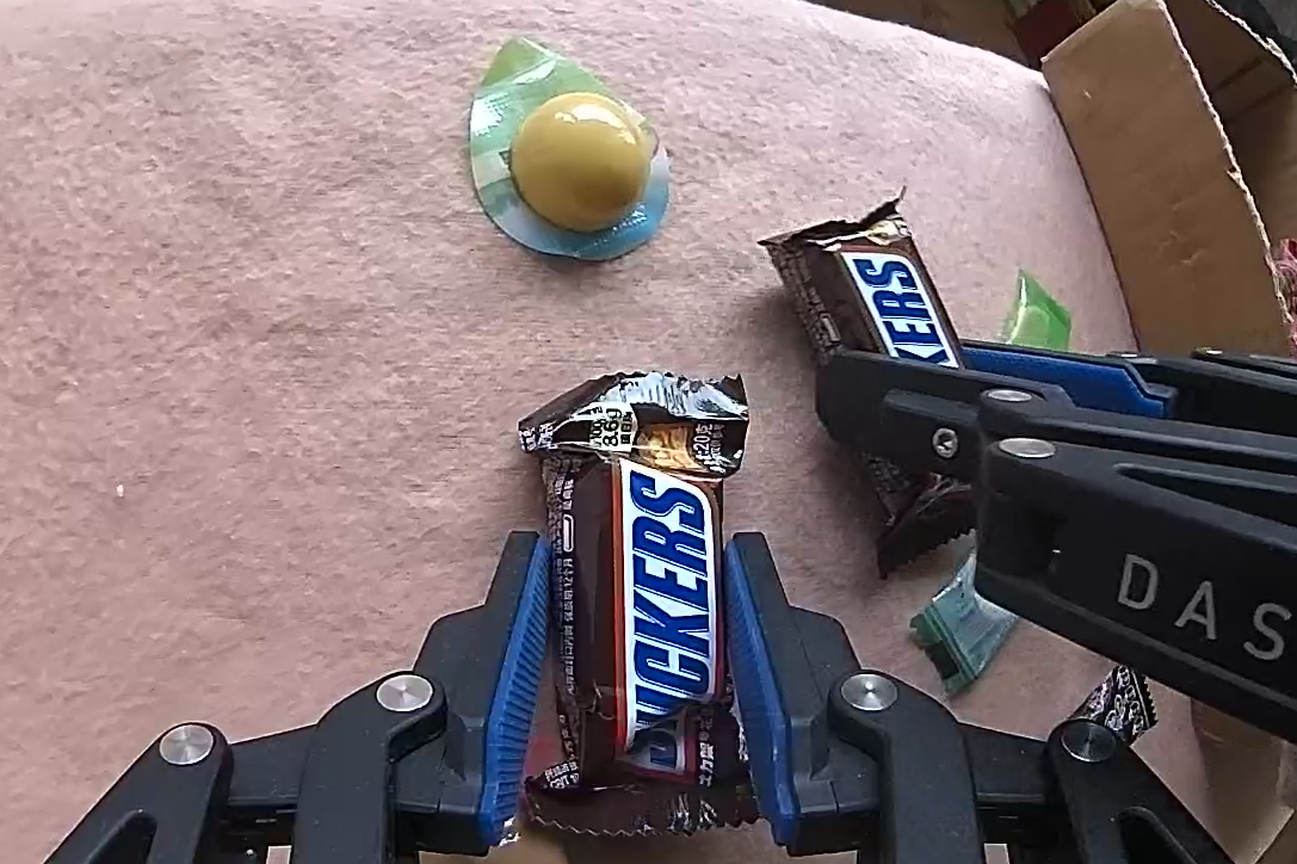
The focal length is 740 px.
| closest to lens, the cardboard box @ (x=1203, y=150) or the pink cloth | pink cloth |
| the yellow candy @ (x=580, y=150) physical width (centimetres) | 2.7 |
| Euclidean the yellow candy @ (x=580, y=150)–the pink cloth @ (x=123, y=344) (centimetres) | 9.5 |
